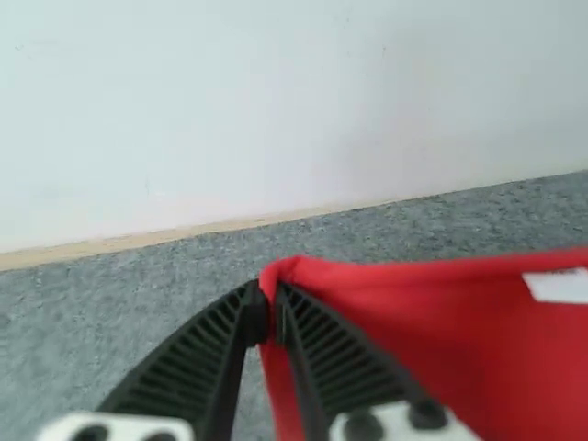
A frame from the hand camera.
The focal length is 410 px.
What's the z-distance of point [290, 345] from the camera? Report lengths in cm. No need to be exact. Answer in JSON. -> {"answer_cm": 11}
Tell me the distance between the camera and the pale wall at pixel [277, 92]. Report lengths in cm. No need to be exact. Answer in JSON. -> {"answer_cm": 28}
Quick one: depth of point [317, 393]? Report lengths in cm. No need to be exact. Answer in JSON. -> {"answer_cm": 8}
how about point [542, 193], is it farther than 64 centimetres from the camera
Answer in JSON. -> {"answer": false}
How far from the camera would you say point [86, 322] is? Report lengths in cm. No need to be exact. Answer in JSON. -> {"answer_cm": 34}
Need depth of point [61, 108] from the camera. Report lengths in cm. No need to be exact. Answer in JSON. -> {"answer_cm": 29}
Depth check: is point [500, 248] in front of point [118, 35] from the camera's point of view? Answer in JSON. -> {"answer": false}
